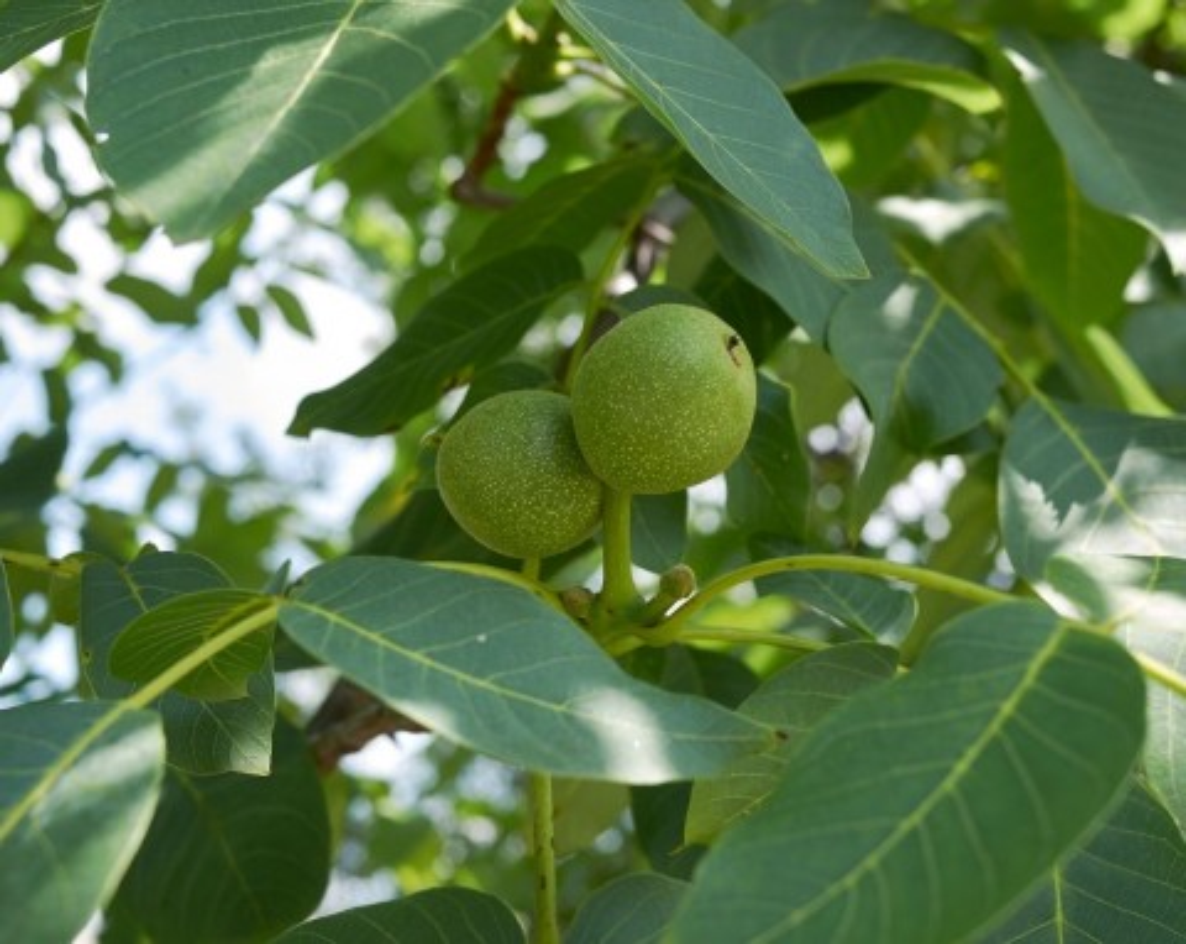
For this image, determine the depth of the green walnut fruit at (663, 401). Answer in a sentence. From the viewpoint of this photo, the green walnut fruit at (663, 401) is 62.9 centimeters away.
what is distance of the green leaf at (502, 673) to the camera
Answer in a sentence. In camera coordinates, the green leaf at (502, 673) has a depth of 54.8 centimeters.
Of pixel (1090, 732) and pixel (539, 258), which sits deeper in the scene? Answer in a sentence. Comparing pixel (1090, 732) with pixel (539, 258), the object at greater depth is pixel (539, 258).
